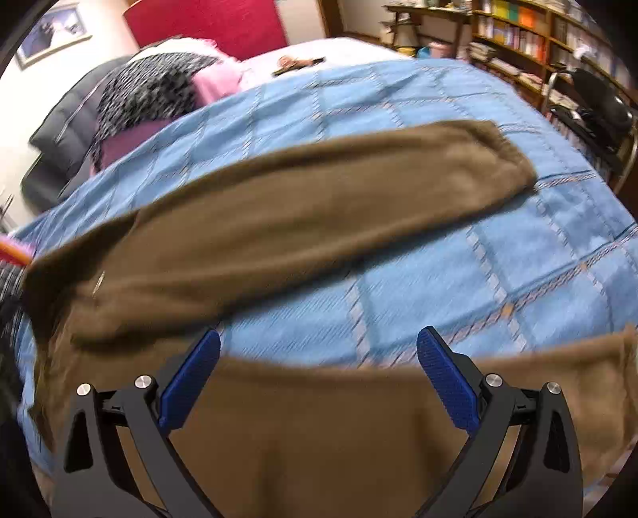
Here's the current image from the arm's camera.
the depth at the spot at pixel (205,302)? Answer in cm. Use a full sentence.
The range from the camera to the spot at pixel (205,302) is 22.3 cm.

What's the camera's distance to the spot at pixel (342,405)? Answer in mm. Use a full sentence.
In this image, the depth of the spot at pixel (342,405) is roughly 151 mm.

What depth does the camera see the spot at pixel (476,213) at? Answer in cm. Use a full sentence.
The spot at pixel (476,213) lies at roughly 21.5 cm from the camera.

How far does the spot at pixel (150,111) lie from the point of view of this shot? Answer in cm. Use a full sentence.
Looking through the camera, the spot at pixel (150,111) is about 64.4 cm away.

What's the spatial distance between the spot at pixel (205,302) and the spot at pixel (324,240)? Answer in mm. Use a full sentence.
Taking depth into account, the spot at pixel (205,302) and the spot at pixel (324,240) are 132 mm apart.

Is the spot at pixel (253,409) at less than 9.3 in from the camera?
yes

